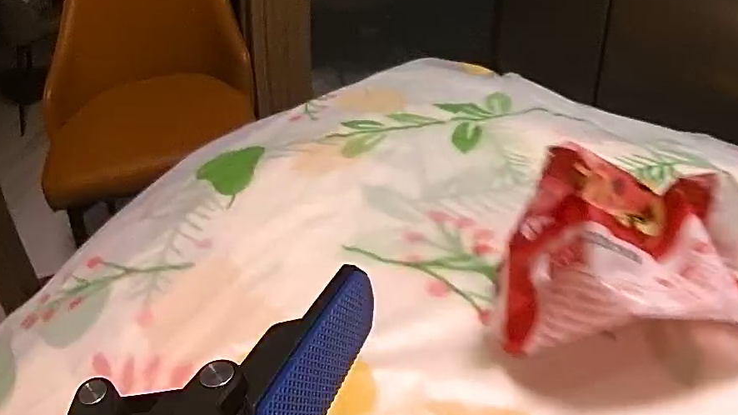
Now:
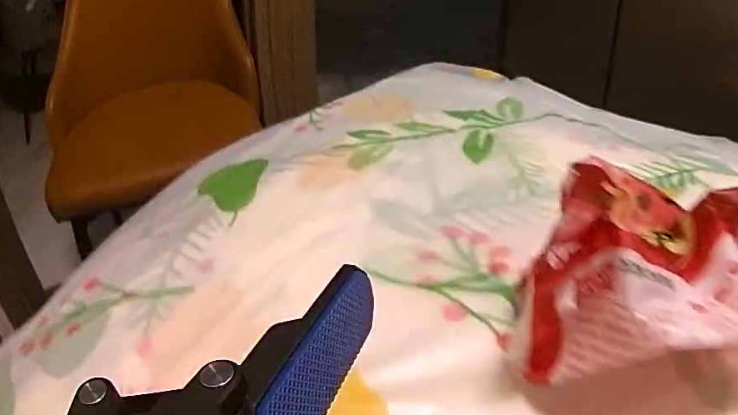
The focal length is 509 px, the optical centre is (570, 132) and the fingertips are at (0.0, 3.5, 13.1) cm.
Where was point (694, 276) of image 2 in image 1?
[662, 254]
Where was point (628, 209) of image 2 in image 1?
[602, 192]
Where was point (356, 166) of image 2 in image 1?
[349, 154]
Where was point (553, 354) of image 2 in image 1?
[528, 325]
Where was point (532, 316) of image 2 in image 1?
[509, 286]
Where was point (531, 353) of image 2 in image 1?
[508, 323]
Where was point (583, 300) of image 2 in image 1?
[555, 272]
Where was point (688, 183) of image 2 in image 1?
[667, 175]
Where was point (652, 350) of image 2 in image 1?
[618, 318]
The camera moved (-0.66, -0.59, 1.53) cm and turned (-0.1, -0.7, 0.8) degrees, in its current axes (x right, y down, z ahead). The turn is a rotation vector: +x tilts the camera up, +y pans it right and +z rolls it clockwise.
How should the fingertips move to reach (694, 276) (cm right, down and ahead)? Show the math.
Match in image 1: (662, 254)
Lens distortion: too large to triangulate
Estimated depth ≈ 17.3 cm
Right of the camera ≈ 4.4 cm
Down from the camera ≈ 5.1 cm
Offset = (right, down, depth) - fingertips = (4.4, 5.1, 17.3) - (0.0, 3.5, 13.1) = (4.4, 1.6, 4.2) cm
Between the fingers? no
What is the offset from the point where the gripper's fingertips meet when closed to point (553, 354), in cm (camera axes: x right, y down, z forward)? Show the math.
Match in image 1: (528, 325)
Lens distortion: too large to triangulate
Estimated depth ≈ 16.8 cm
Right of the camera ≈ -0.6 cm
Down from the camera ≈ 7.9 cm
Offset = (right, down, depth) - fingertips = (-0.6, 7.9, 16.8) - (0.0, 3.5, 13.1) = (-0.6, 4.4, 3.7) cm
Between the fingers? no
